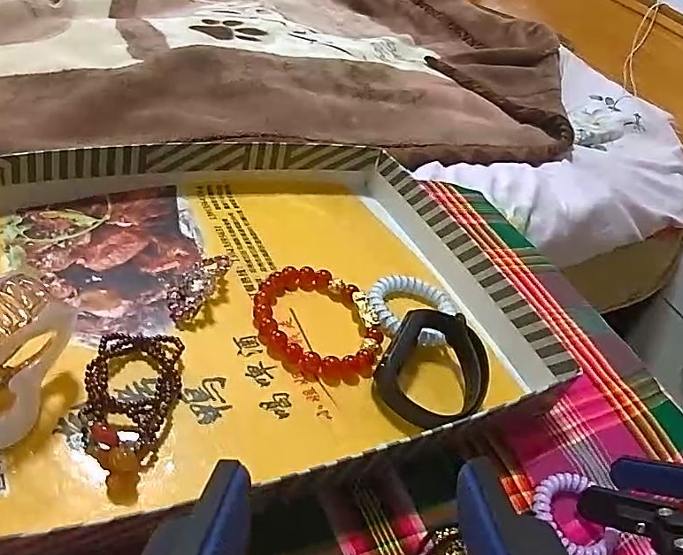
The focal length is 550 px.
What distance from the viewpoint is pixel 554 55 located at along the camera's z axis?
1.136 meters

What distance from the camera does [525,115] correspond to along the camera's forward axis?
924mm

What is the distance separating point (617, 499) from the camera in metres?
0.213

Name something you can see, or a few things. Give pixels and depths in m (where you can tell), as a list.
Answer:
- black wristband (436, 372): 0.280 m
- pale blue coil hair tie (411, 289)
- red bead bracelet (316, 321)
- dark beaded bracelet (129, 393)
- shallow cardboard tray (474, 261): 0.331 m

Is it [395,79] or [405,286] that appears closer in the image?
[405,286]

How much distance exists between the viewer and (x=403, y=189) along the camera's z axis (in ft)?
1.266

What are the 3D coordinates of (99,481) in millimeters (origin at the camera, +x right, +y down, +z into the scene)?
(-93, 75, 181)

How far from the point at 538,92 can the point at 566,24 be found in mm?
657

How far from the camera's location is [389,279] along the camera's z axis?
12.48 inches

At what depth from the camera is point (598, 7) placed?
136.8cm

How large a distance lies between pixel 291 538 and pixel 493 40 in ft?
4.261

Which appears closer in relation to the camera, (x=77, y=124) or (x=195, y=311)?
(x=195, y=311)

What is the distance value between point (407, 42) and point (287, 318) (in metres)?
1.095

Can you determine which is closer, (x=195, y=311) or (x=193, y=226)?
(x=195, y=311)

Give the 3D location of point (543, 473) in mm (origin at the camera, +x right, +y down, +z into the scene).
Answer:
(103, 98, 249)

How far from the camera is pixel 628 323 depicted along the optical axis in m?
1.048

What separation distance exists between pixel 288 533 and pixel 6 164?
0.848 feet

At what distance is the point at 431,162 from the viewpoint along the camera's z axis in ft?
2.206
